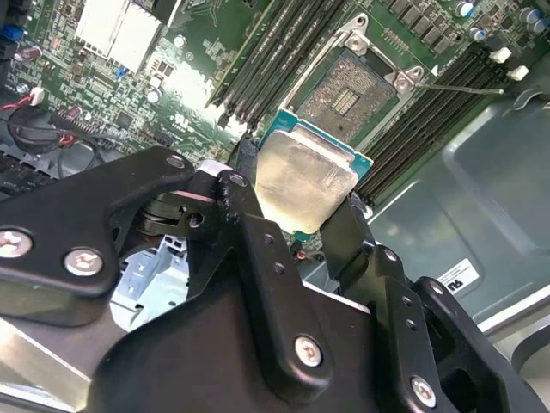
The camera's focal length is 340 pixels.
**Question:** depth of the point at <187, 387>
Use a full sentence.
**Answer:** The camera is separated from the point at <187, 387> by 5.3 centimeters.

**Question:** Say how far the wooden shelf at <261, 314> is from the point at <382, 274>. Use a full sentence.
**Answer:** I can't tell, because I don't see any wooden shelf.

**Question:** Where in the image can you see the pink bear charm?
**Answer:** The camera can't see the pink bear charm from here.

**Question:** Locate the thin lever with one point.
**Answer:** <455, 89>

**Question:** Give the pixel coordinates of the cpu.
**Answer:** <305, 176>

